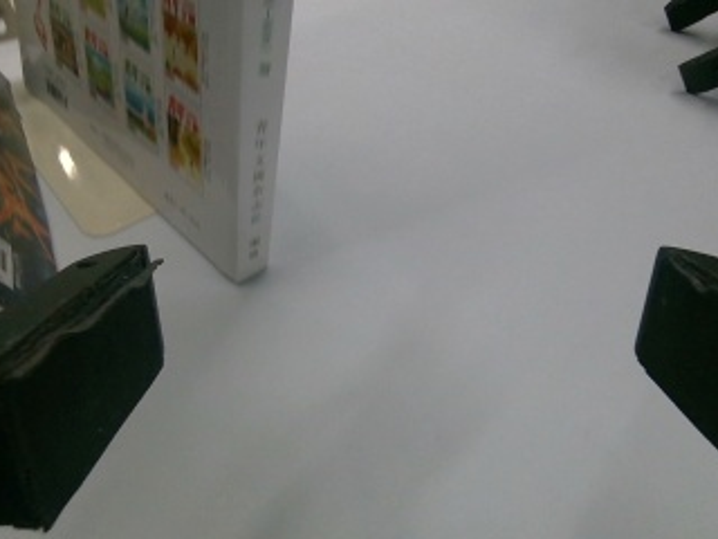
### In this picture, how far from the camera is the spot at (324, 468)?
Approximately 0.158 m.

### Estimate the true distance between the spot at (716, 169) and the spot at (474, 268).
Approximately 0.175 m.

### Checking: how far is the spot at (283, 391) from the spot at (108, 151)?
Approximately 0.147 m.

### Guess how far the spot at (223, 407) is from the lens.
Approximately 0.168 m.

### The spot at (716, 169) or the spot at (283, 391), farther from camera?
The spot at (716, 169).

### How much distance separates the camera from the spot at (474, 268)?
Approximately 0.213 m.

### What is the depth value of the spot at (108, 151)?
Approximately 0.231 m.

